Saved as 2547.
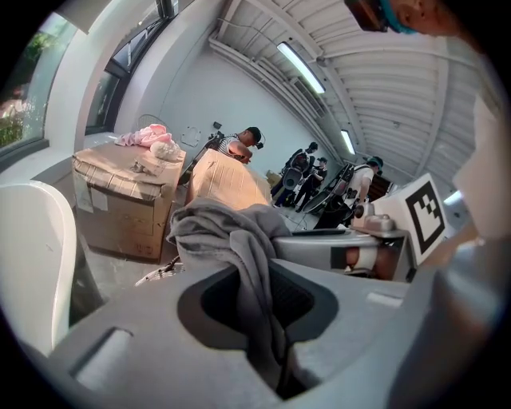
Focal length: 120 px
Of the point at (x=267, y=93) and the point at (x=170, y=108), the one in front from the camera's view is the point at (x=170, y=108).
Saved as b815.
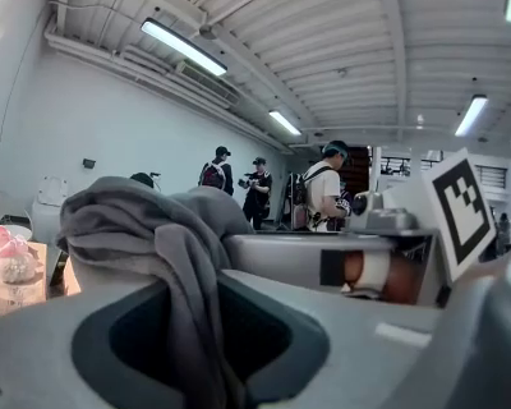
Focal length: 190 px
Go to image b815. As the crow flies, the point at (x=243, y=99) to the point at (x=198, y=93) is 0.92 meters.
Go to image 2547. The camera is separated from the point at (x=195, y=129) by 2.13 meters.
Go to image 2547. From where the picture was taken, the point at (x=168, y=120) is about 1.95 meters away.
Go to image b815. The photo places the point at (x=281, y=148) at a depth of 5.64 meters.
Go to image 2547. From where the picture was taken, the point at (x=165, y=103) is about 1.43 meters away.
